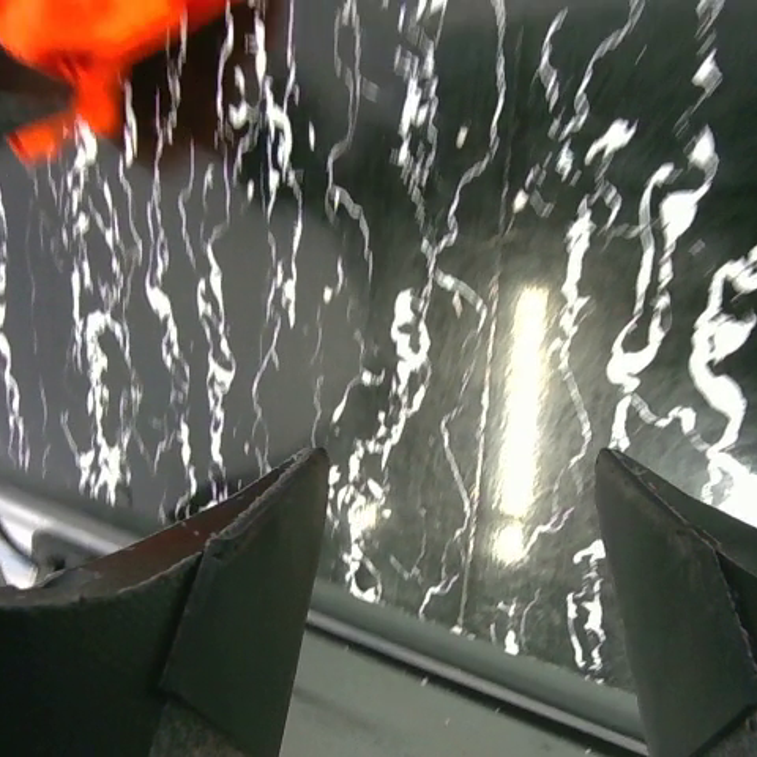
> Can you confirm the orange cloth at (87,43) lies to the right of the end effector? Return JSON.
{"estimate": false}
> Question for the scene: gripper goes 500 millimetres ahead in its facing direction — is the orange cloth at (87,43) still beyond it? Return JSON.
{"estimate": false}
